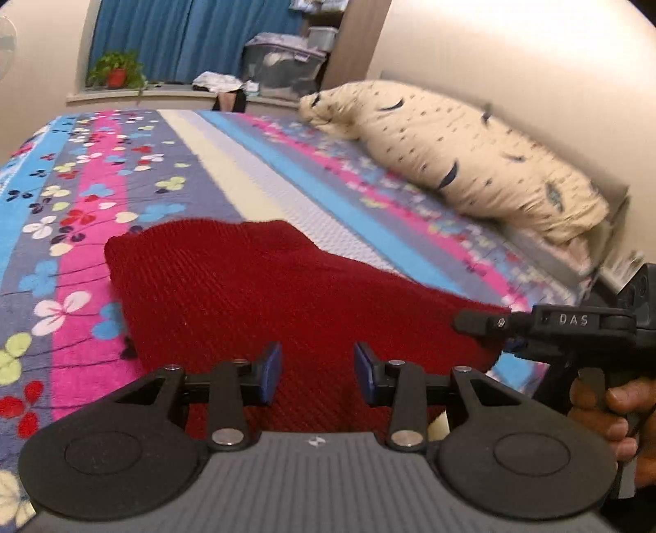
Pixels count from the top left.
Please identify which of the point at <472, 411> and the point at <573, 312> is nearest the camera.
the point at <472, 411>
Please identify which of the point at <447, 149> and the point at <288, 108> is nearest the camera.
the point at <447, 149>
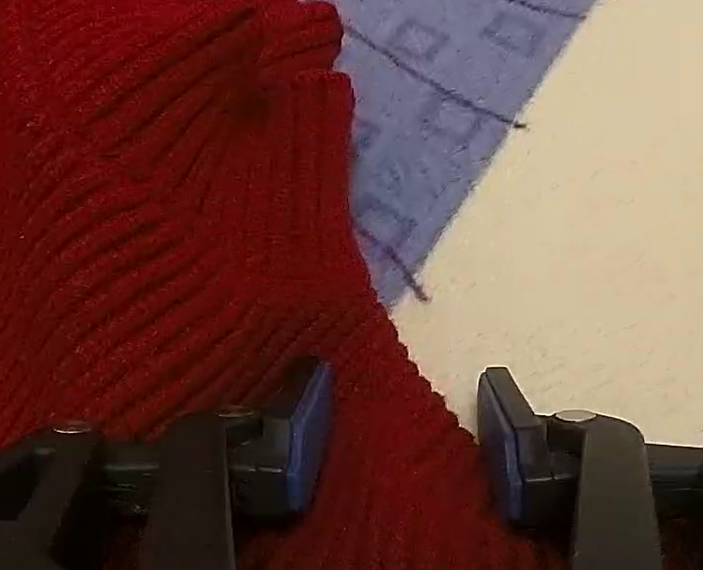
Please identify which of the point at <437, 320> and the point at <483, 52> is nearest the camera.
the point at <437, 320>
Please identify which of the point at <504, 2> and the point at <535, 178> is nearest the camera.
the point at <535, 178>
